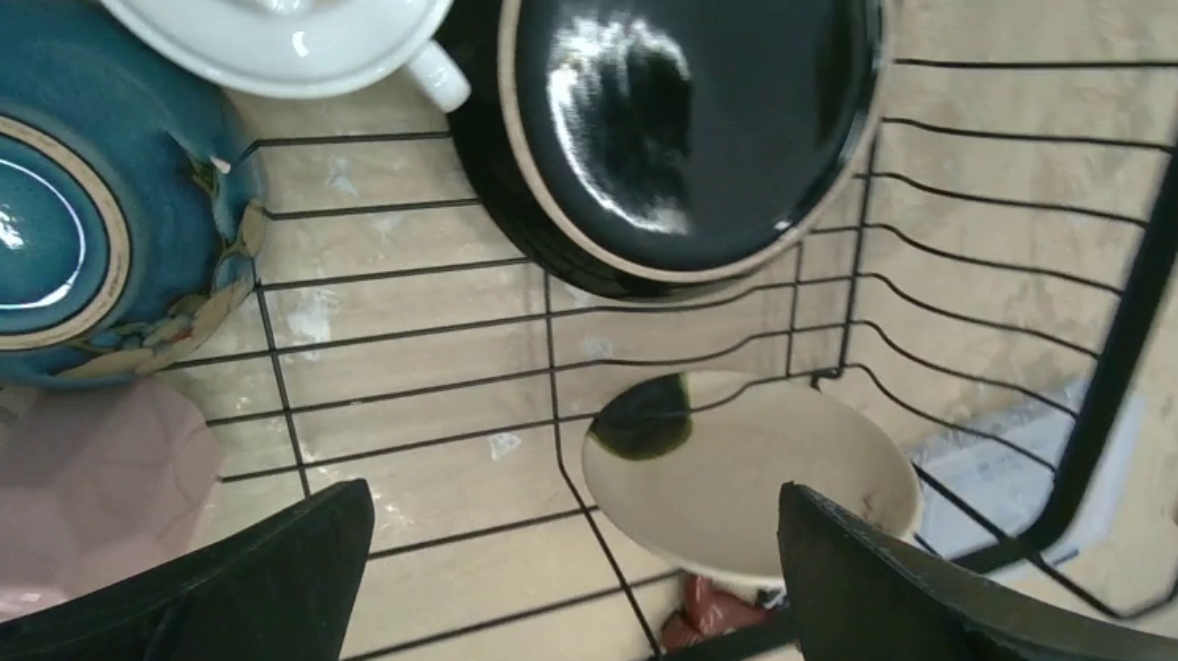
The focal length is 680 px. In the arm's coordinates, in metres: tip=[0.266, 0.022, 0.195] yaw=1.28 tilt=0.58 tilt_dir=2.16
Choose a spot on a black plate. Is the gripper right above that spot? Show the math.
Black plate: at (668, 126)
Spot straight below the gripper: (429, 286)
Error right in the image ~ 0.090 m
Error up in the image ~ 0.069 m
Image right, in the arm's axes = (cos(yaw), sin(yaw)) = (cos(1.28), sin(1.28)) = (0.287, 0.958)
Image up, in the arm's axes = (-sin(yaw), cos(yaw)) = (-0.958, 0.287)
Move = error right * image right + error up * image up = 0.090 * (0.287, 0.958) + 0.069 * (-0.958, 0.287) = (-0.040, 0.106) m
Target = tip + move = (0.266, 0.022) + (-0.040, 0.106) = (0.226, 0.128) m
Length of the move = sqrt((-0.040)**2 + 0.106**2) = 0.113 m
Lined up (within 0.02 m)? 0.113 >= 0.02, so no
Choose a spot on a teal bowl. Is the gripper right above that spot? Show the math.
Teal bowl: at (22, 190)
Spot straight below the gripper: (429, 286)
Error right in the image ~ -0.109 m
Error up in the image ~ 0.057 m
Image right, in the arm's axes = (cos(yaw), sin(yaw)) = (cos(1.28), sin(1.28)) = (0.287, 0.958)
Image up, in the arm's axes = (-sin(yaw), cos(yaw)) = (-0.958, 0.287)
Move = error right * image right + error up * image up = -0.109 * (0.287, 0.958) + 0.057 * (-0.958, 0.287) = (-0.086, -0.088) m
Target = tip + move = (0.266, 0.022) + (-0.086, -0.088) = (0.180, -0.066) m
Length of the move = sqrt((-0.086)**2 + (-0.088)**2) = 0.123 m
Lined up (within 0.02 m)? 0.123 >= 0.02, so no
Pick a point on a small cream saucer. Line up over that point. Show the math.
Small cream saucer: at (749, 466)
Spot straight below the gripper: (429, 286)
Error right in the image ~ 0.134 m
Error up in the image ~ -0.086 m
Image right, in the arm's axes = (cos(yaw), sin(yaw)) = (cos(1.28), sin(1.28)) = (0.287, 0.958)
Image up, in the arm's axes = (-sin(yaw), cos(yaw)) = (-0.958, 0.287)
Move = error right * image right + error up * image up = 0.134 * (0.287, 0.958) + (-0.086) * (-0.958, 0.287) = (0.121, 0.104) m
Target = tip + move = (0.266, 0.022) + (0.121, 0.104) = (0.387, 0.126) m
Length of the move = sqrt(0.121**2 + 0.104**2) = 0.160 m
Lined up before moving (within 0.02 m)? 0.160 >= 0.02, so no
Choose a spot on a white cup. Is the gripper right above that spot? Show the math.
White cup: at (291, 32)
Spot straight below the gripper: (429, 286)
Error right in the image ~ -0.042 m
Error up in the image ~ 0.095 m
Image right, in the arm's axes = (cos(yaw), sin(yaw)) = (cos(1.28), sin(1.28)) = (0.287, 0.958)
Image up, in the arm's axes = (-sin(yaw), cos(yaw)) = (-0.958, 0.287)
Move = error right * image right + error up * image up = -0.042 * (0.287, 0.958) + 0.095 * (-0.958, 0.287) = (-0.103, -0.013) m
Target = tip + move = (0.266, 0.022) + (-0.103, -0.013) = (0.163, 0.009) m
Length of the move = sqrt((-0.103)**2 + (-0.013)**2) = 0.104 m
Lined up (within 0.02 m)? 0.104 >= 0.02, so no
